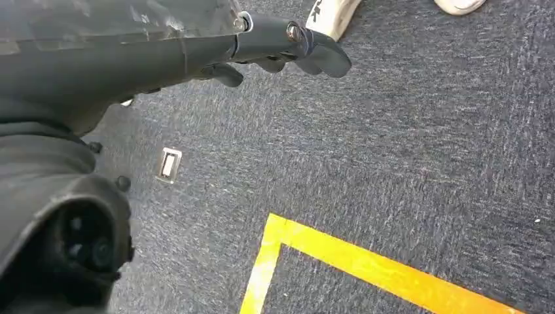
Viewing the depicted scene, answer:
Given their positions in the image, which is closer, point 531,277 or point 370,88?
point 531,277

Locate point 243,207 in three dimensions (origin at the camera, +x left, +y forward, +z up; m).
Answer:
(0.100, 0.857, -0.146)

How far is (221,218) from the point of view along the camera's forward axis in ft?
2.95

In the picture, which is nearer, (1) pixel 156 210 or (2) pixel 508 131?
(2) pixel 508 131

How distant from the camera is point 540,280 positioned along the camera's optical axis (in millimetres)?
468

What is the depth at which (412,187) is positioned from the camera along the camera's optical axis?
1.992 ft

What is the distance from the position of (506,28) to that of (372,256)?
546mm

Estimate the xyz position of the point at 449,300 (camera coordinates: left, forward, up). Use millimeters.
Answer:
(-325, 530, -268)

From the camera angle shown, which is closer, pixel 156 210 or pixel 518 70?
pixel 518 70

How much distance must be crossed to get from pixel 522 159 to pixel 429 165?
153 mm

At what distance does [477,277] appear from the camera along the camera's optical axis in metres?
0.51

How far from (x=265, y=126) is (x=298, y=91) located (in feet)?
0.48

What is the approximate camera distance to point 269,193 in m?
0.81

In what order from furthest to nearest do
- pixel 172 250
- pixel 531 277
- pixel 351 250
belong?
pixel 172 250, pixel 351 250, pixel 531 277

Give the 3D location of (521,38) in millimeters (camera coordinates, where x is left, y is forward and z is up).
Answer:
(-480, 552, 235)

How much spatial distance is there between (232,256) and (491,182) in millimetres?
667

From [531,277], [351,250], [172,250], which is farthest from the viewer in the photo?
[172,250]

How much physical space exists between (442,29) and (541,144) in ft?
1.04

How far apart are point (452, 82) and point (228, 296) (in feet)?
2.61

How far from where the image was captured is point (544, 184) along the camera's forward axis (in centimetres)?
49.0

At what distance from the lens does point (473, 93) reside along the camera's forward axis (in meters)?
0.58

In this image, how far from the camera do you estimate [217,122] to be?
100.5 cm

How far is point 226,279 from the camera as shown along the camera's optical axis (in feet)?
2.74
